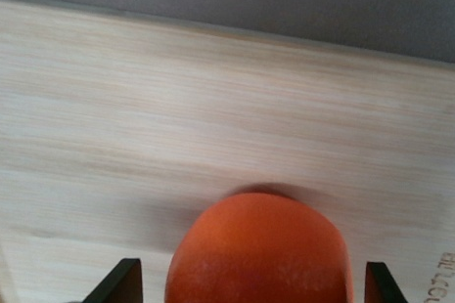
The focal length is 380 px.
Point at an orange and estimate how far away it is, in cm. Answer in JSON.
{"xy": [258, 296], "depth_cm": 12.2}
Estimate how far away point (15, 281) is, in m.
0.20
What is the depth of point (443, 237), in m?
0.17
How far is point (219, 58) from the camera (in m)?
0.14
